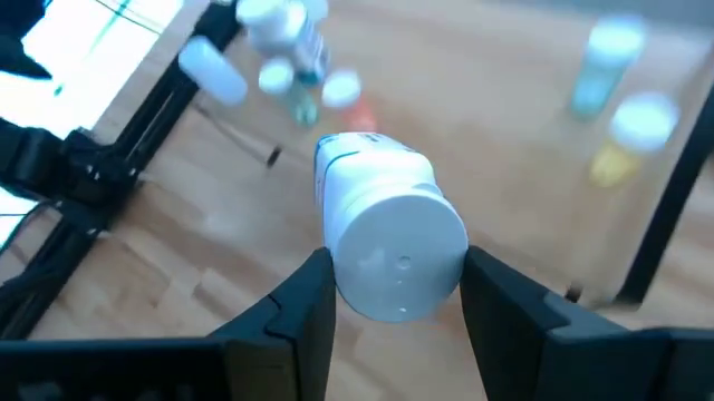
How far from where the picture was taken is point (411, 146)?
0.937 ft

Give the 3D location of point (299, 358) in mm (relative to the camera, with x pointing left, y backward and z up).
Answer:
(12, -66, -29)

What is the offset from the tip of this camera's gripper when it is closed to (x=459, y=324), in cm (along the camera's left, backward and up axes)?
(-8.6, -25.9, -10.8)

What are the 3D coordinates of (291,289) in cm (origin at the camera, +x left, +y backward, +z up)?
(1.5, -7.7, -1.9)

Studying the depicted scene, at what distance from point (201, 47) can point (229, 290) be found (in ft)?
0.95

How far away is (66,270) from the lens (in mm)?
547

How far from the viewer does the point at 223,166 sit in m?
0.53

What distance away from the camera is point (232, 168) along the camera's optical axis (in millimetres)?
523

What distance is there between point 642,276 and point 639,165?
0.07 meters

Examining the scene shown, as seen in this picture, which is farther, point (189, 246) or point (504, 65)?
point (189, 246)

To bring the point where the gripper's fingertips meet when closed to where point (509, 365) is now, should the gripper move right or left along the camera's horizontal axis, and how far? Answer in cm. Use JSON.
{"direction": "right", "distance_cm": 1.9}

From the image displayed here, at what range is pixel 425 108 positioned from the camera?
0.29 metres

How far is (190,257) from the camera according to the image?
0.49 meters

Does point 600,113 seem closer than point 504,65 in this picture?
Yes

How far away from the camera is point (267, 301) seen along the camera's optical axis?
0.07 metres

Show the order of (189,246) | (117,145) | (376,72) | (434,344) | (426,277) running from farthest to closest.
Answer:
(117,145), (189,246), (434,344), (376,72), (426,277)

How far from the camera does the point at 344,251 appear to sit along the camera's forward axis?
0.10 meters

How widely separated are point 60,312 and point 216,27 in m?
0.52

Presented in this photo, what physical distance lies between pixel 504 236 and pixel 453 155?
0.07m

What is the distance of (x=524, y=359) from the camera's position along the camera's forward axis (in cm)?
6.8

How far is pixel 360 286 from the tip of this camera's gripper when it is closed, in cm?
1.5

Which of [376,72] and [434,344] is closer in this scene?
[376,72]

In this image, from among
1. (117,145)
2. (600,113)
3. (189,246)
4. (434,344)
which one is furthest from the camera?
(117,145)

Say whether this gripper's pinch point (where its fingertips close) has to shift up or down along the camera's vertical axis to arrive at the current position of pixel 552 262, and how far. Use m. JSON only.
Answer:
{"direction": "down", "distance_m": 0.021}

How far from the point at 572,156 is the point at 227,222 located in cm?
41.8

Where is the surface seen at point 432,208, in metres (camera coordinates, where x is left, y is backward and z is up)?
(-0.018, -0.097, -0.002)

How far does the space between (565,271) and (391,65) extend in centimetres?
21.4
